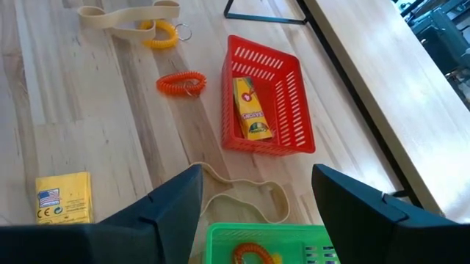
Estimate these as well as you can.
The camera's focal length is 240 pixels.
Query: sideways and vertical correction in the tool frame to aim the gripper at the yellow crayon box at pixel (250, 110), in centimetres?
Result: Right 0.3 cm; down 2.9 cm
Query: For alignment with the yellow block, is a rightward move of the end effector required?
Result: No
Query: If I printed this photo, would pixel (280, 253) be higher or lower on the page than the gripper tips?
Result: Lower
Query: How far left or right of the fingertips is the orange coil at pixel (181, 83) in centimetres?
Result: Left 8.6 cm
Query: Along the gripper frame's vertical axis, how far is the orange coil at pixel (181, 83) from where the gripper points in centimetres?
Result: Up 0.6 cm
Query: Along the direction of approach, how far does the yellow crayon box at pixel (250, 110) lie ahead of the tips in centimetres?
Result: 21.2 cm
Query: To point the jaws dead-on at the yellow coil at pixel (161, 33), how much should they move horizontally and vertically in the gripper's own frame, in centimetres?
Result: Left 12.1 cm; up 6.9 cm
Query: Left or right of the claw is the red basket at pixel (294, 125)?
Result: Right
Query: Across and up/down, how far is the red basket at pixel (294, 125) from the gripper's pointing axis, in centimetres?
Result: Right 6.3 cm; down 5.1 cm
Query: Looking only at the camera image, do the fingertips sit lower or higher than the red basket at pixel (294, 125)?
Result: Lower
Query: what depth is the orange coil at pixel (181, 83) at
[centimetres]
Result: 30.9 cm
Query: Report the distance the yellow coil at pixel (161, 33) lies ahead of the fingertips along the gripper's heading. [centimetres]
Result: 26.5 cm
